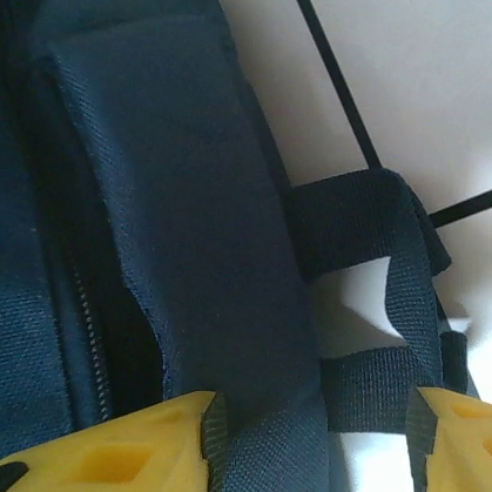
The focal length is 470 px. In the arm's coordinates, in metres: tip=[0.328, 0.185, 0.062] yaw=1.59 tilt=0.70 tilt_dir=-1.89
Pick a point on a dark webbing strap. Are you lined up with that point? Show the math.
Dark webbing strap: at (382, 385)
Spot straight below the gripper: (402, 347)
Offset right in the picture ≈ -0.006 m
Offset up in the picture ≈ -0.014 m
Picture right, in the arm's axes = (cos(yaw), sin(yaw)) = (cos(1.59), sin(1.59)) = (-0.019, 1.000)
Picture up, in the arm's axes = (-sin(yaw), cos(yaw)) = (-1.000, -0.019)
Move = offset right · picture right + offset up · picture up = -0.006 · (-0.019, 1.000) + (-0.014) · (-1.000, -0.019) = (0.014, -0.006) m
Goal = tip + move = (0.328, 0.185) + (0.014, -0.006) = (0.342, 0.179) m
Length of the move = √(0.014² + (-0.006)²) = 0.015 m
Lined up (within 0.02 m)? 0.015 < 0.02, so yes
